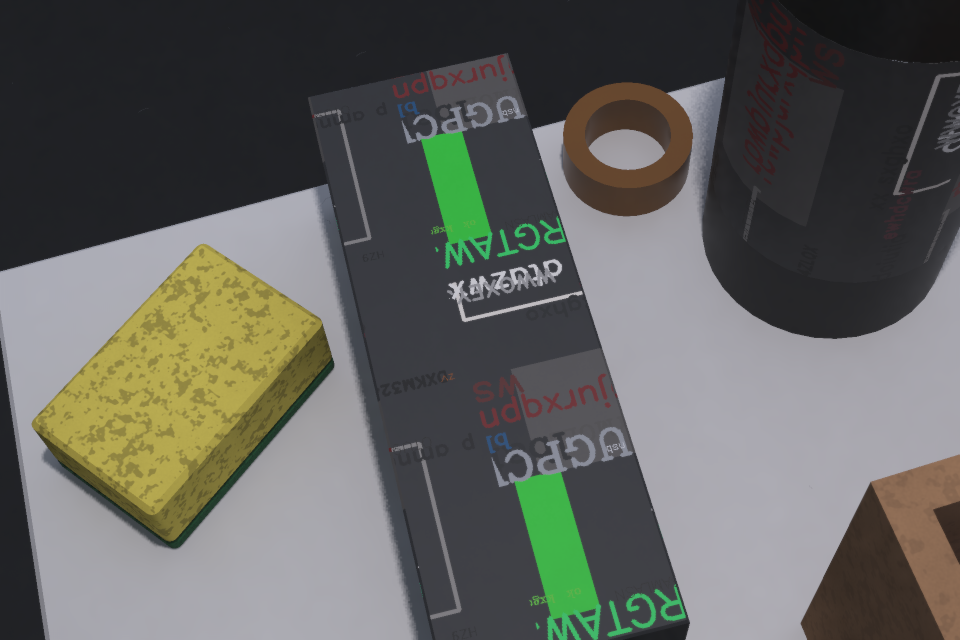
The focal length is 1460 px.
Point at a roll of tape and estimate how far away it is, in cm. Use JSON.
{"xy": [628, 115], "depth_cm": 55.8}
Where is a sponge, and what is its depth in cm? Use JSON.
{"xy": [187, 394], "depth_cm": 48.1}
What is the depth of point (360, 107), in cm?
49.0
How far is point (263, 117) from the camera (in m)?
1.40
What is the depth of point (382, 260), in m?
0.46
